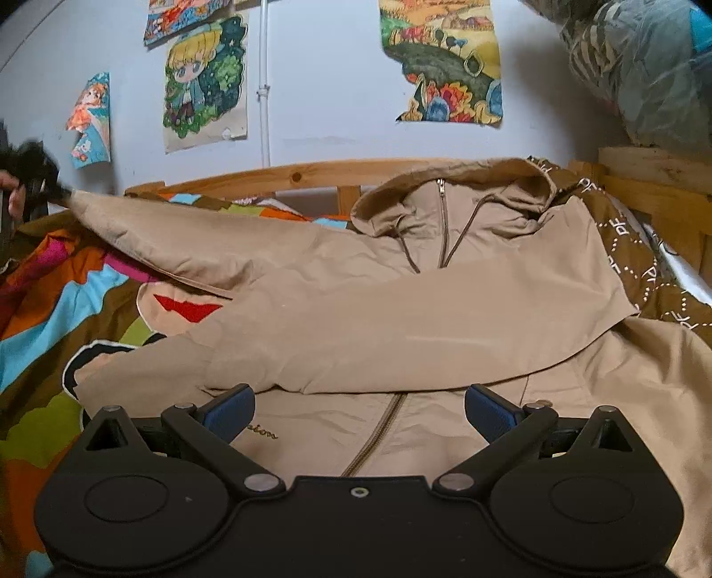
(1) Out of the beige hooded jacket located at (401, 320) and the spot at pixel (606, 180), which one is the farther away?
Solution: spot at pixel (606, 180)
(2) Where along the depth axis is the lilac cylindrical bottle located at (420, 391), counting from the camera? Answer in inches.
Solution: Can't see any lilac cylindrical bottle.
